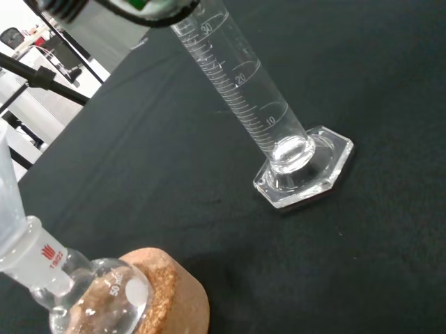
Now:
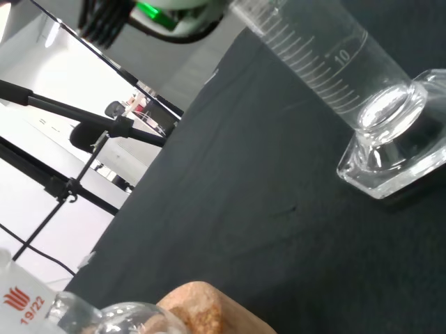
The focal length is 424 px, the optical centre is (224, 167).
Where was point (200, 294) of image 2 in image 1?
[157, 257]
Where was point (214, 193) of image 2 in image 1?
[148, 172]
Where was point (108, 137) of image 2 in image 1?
[27, 86]
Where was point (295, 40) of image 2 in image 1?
[245, 104]
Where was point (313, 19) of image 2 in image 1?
[258, 93]
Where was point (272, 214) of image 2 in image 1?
[200, 201]
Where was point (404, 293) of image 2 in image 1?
[283, 268]
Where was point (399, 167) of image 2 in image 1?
[292, 191]
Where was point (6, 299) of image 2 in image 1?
[42, 252]
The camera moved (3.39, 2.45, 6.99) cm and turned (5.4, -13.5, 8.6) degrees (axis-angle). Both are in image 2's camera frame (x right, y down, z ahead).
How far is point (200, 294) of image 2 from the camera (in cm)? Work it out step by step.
Match in image 1: (157, 257)
Lens distortion: small
Corrected for the turn = (157, 257) rotated by (-5.4, 13.5, -8.6) degrees = (274, 301)
Shift in x = 274 - 200 = 74 px
Pixels from centre = 274 - 224 = 50 px
Depth = (focal length · move right - pixels from centre · move ahead) / shift = (424 · 3.39 - 50 · 6.99) / 74 = (1437.36 - 349.5) / 74 = 1087.86 / 74 = 14.7 cm
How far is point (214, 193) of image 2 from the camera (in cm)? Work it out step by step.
Match in image 1: (148, 172)
Lens distortion: small
Corrected for the turn = (148, 172) rotated by (-5.4, 13.5, -8.6) degrees = (253, 216)
Shift in x = 253 - 214 = 39 px
Pixels from centre = 253 - 224 = 29 px
Depth = (focal length · move right - pixels from centre · move ahead) / shift = (424 · 3.39 - 29 · 6.99) / 39 = (1437.36 - 202.71) / 39 = 1234.65 / 39 = 31.7 cm
